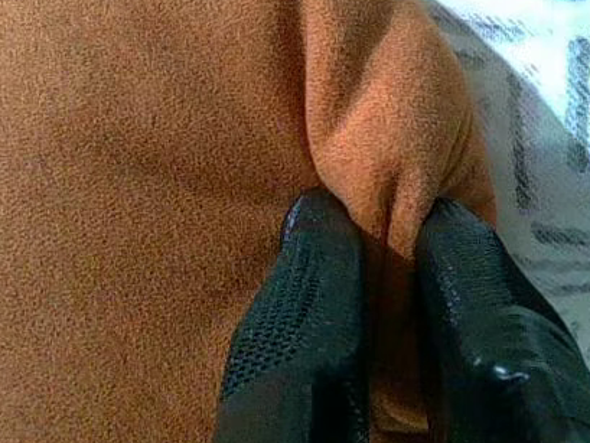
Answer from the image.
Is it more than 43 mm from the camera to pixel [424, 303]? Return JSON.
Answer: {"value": true}
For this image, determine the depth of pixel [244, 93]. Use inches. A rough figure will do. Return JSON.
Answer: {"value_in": 4}
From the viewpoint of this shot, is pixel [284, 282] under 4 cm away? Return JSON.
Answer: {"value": false}
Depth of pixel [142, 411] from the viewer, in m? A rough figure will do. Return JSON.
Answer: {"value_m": 0.09}
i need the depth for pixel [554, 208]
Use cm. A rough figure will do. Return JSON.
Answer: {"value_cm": 11}
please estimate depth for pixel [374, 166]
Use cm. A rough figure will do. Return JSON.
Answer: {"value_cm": 8}
